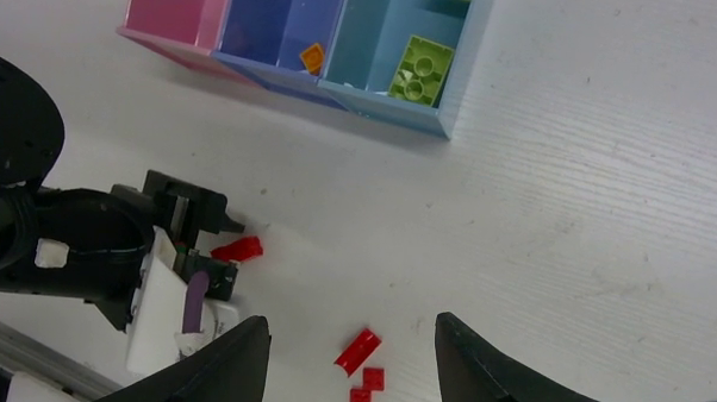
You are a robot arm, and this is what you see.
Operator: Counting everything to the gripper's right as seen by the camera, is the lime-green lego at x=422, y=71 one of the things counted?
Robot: yes
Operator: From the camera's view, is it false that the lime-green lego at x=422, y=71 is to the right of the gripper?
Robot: no
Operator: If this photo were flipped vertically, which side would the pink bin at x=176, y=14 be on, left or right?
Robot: left
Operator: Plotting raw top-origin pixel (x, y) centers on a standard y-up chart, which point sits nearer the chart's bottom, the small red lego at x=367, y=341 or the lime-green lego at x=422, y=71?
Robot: the lime-green lego
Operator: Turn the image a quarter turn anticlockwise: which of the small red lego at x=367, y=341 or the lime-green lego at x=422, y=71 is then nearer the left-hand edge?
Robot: the lime-green lego
